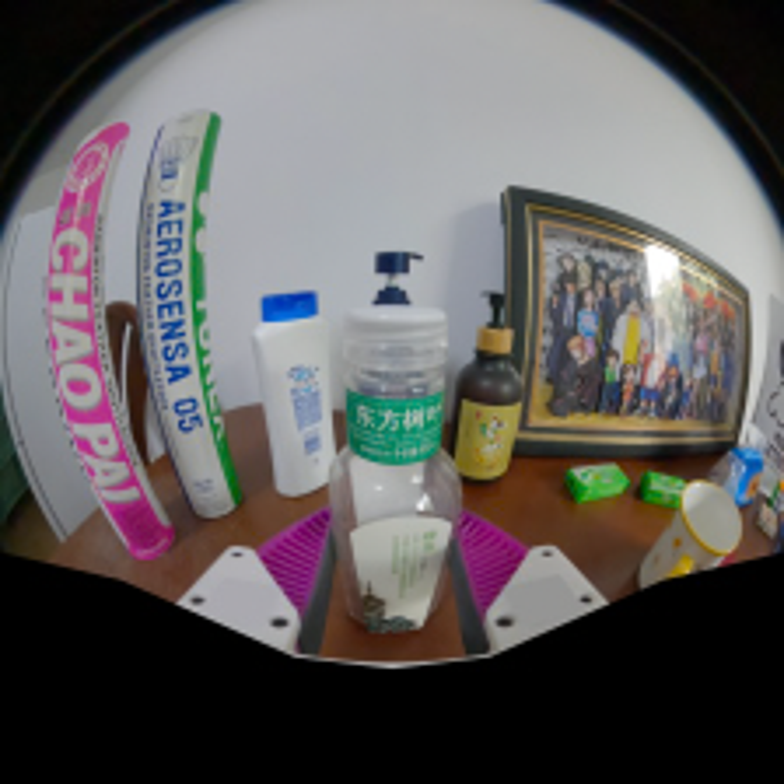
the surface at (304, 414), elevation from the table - 3.6 inches
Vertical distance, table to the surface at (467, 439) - 2.4 inches
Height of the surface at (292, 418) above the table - 3.6 inches
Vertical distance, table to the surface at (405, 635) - 0.0 inches
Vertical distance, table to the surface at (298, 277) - 8.5 inches
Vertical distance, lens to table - 8.4 inches
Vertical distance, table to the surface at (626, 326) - 7.2 inches
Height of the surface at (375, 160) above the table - 15.6 inches
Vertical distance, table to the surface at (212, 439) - 3.4 inches
